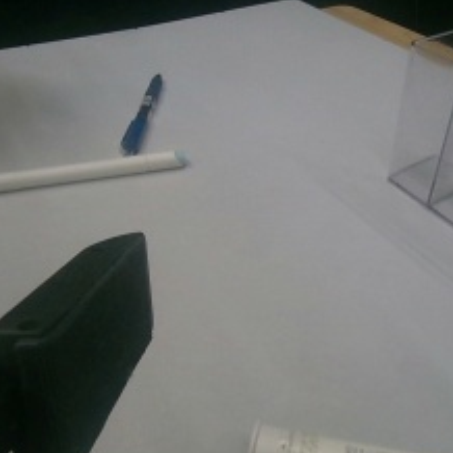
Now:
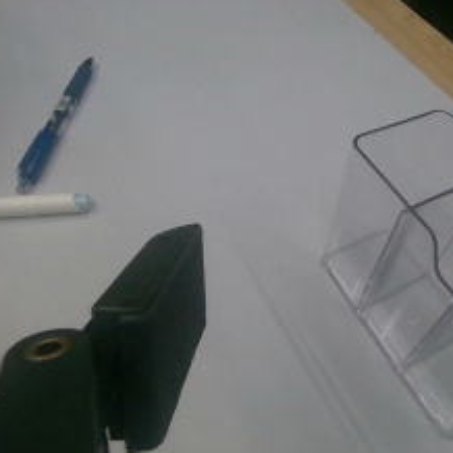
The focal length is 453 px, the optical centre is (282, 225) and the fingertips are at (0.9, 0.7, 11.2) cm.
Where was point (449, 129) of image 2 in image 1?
out of view
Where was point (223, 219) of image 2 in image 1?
[299, 163]
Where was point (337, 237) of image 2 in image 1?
[398, 163]
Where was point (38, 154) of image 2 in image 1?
[135, 134]
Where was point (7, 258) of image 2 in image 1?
[128, 201]
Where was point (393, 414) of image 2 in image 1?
out of view
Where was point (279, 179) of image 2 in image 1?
[337, 134]
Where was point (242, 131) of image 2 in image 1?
[296, 108]
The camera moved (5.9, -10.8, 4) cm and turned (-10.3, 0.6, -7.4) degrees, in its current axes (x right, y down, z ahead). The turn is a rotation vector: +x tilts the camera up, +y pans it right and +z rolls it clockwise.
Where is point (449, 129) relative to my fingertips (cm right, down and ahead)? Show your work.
Same point in image 1: out of view, so can't triangulate
Depth ≈ 23.1 cm
Right of the camera = (x − centre x) × depth / focal length = (449 − 282) × 23.1 / 453 = 8.5 cm
Down from the camera = (y − centre y) × depth / focal length = (129 − 225) × 23.1 / 453 = -4.9 cm
Offset = (right, down, depth) − fingertips = (8.5, -4.9, 23.1) − (0.9, 0.7, 11.2) = (7.6, -5.6, 11.9) cm
Between the fingers? no
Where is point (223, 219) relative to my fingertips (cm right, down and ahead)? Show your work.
Same point in image 1: (299, 163)
Lens distortion: small
With the camera's turn undone = (299, 163) rotated by (10.3, -0.6, 7.4) degrees = (308, 80)
Disparity in y = 80 − 219 = -139 px
Pixels from centre = 80 − 225 = -145 px
Depth = (focal length × move down − pixels from centre × move ahead) / disparity = (453 × (-10.8) − (-145) × 4) / (-139) = (-4892.4 − (-580)) / (-139) = -4312.4 / (-139) = 31.0 cm
Right of the camera = (x − centre x) × depth / focal length = (223 − 282) × 31.0 / 453 = -4.0 cm
Down from the camera = (y − centre y) × depth / focal length = (219 − 225) × 31.0 / 453 = -0.4 cm
Offset = (right, down, depth) − fingertips = (-4.0, -0.4, 31.0) − (0.9, 0.7, 11.2) = (-4.9, -1.1, 19.8) cm
Between the fingers? no
